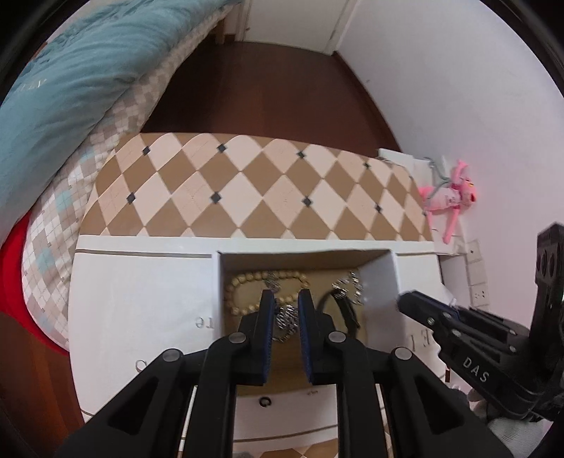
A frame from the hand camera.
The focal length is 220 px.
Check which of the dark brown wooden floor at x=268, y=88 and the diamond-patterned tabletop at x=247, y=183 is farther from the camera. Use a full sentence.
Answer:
Comparing the dark brown wooden floor at x=268, y=88 with the diamond-patterned tabletop at x=247, y=183, the object at greater depth is the dark brown wooden floor.
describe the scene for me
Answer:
A black two-fingered gripper is over an open white box holding a beaded bracelet and other small items. The box sits on a table with a white surface and a brown and cream diamond pattern. A bed with blue bedding is at the left, and a dark wooden floor and white wall are behind.
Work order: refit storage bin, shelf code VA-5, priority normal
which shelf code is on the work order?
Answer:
The shelf code is VA-5.
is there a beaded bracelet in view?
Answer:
Yes, a tan beaded one is lying in the open box.
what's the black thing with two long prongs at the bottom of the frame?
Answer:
The robot's gripper
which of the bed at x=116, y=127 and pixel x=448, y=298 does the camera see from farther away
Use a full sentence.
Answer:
As for the bed at x=116, y=127 and pixel x=448, y=298, the farther away is pixel x=448, y=298.
